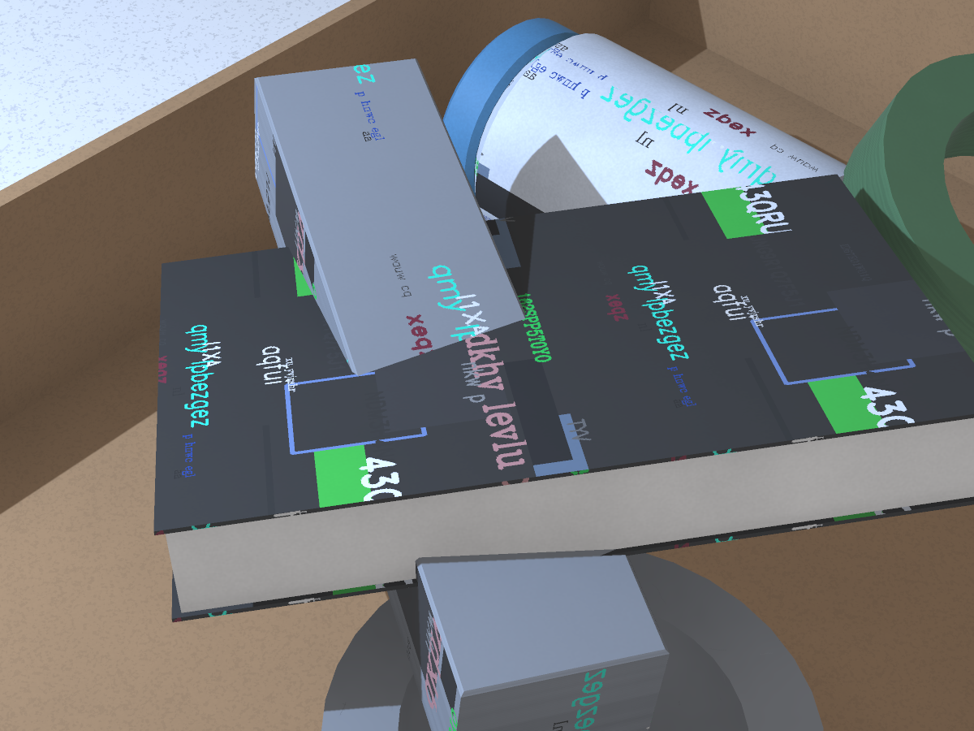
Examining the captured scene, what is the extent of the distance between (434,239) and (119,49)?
0.257m

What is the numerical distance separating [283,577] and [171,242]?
0.184 meters

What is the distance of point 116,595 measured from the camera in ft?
1.612

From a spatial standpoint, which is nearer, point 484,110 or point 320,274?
point 320,274

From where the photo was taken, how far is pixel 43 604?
1.602ft

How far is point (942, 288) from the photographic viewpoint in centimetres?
47.8

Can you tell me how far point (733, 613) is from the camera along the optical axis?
0.433 m

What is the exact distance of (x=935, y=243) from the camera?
484 millimetres

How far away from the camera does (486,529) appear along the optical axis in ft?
1.291

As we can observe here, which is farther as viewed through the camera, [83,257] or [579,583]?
[83,257]

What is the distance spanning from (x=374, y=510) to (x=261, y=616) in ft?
0.368

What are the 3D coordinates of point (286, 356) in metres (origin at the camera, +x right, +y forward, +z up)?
(-0.047, 0.438, 0.002)

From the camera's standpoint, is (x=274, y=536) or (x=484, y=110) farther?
(x=484, y=110)

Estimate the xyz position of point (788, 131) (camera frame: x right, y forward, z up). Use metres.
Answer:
(0.103, 0.648, 0.080)

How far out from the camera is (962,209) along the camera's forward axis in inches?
24.42

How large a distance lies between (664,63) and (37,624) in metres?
0.313

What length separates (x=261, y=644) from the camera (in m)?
0.482

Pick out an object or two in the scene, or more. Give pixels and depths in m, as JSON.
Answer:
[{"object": "box", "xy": [411, 295], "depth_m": 0.446}]
